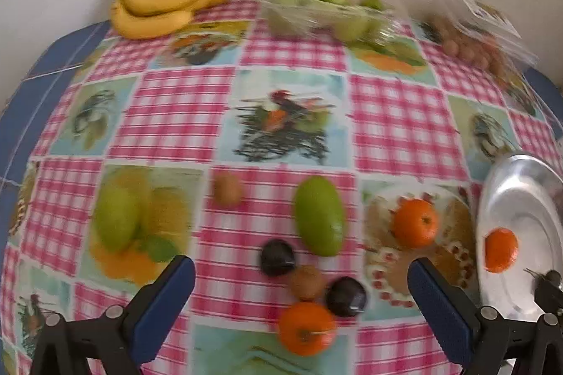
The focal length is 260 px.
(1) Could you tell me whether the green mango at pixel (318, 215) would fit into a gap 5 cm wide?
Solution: Yep.
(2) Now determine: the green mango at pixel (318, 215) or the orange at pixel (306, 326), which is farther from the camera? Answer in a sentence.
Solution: Measured from the camera, the farther of the green mango at pixel (318, 215) and the orange at pixel (306, 326) is the green mango.
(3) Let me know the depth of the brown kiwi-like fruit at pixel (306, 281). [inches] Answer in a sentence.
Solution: The brown kiwi-like fruit at pixel (306, 281) appears at a camera distance of 6.0 in.
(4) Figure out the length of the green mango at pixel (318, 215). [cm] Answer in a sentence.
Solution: From one end to the other, the green mango at pixel (318, 215) is roughly 5.5 cm.
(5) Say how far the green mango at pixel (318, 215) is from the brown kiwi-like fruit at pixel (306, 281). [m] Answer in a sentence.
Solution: The Euclidean distance from the green mango at pixel (318, 215) to the brown kiwi-like fruit at pixel (306, 281) measures 0.043 m.
